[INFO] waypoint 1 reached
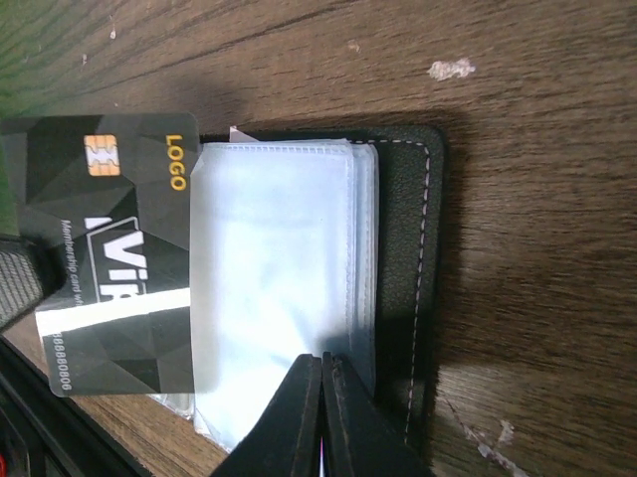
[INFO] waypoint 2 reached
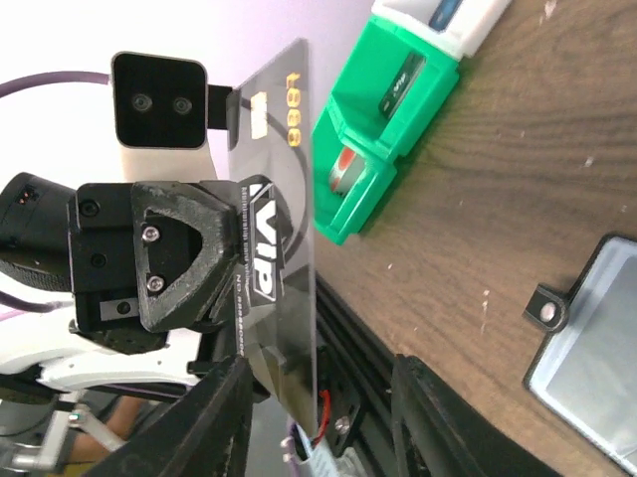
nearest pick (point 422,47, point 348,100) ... point 422,47
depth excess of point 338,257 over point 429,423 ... 48.6 cm
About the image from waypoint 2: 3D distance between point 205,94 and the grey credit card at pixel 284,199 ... 12.4 cm
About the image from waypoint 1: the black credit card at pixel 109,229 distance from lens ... 11.0 cm
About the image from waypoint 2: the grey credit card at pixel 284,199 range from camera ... 9.5 cm
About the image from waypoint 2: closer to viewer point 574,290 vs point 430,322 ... point 574,290
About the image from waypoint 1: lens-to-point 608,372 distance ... 6.5 cm
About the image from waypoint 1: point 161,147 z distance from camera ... 10.6 cm
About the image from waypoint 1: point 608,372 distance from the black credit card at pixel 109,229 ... 12.0 cm
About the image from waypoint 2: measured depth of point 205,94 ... 19.2 cm
